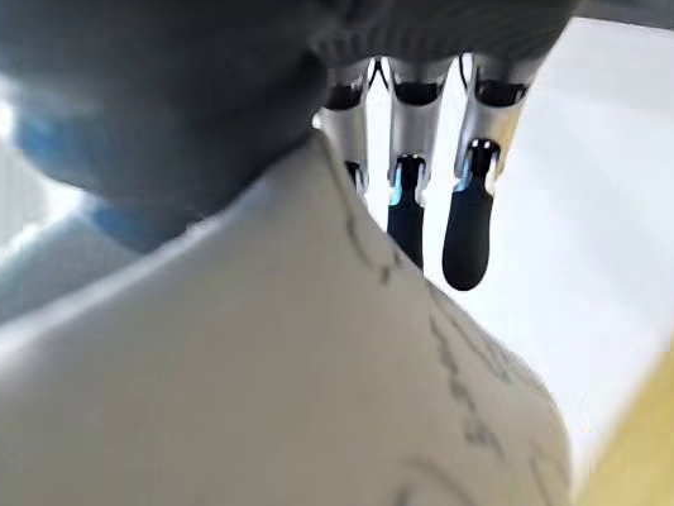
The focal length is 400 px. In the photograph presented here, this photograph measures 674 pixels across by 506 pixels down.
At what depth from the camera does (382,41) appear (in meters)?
0.070

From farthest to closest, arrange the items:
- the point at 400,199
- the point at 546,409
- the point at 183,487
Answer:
1. the point at 400,199
2. the point at 546,409
3. the point at 183,487

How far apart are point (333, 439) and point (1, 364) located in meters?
0.043

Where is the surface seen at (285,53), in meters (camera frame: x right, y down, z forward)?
(-0.007, -0.025, 0.051)

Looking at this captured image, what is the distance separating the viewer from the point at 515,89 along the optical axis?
0.113m

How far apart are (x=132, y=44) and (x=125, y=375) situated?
0.035m

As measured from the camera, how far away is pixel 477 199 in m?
0.138

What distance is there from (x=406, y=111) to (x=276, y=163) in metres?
0.079

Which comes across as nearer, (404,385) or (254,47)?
(254,47)

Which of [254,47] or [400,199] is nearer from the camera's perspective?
[254,47]

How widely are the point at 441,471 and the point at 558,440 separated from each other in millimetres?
55

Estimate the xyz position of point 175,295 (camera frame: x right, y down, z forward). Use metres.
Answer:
(-0.020, 0.005, 0.049)

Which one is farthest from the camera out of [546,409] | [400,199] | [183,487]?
[400,199]

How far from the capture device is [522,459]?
0.297ft

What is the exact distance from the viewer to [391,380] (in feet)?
0.228

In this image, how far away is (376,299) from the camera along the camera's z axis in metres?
0.071

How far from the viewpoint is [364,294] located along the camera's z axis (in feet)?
0.227

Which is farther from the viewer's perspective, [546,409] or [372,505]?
[546,409]

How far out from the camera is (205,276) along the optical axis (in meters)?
0.051

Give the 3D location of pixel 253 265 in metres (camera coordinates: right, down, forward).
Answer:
(-0.011, 0.002, 0.054)

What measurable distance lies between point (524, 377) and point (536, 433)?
1.4 cm

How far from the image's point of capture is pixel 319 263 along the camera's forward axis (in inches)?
2.39

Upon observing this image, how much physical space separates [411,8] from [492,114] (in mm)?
71
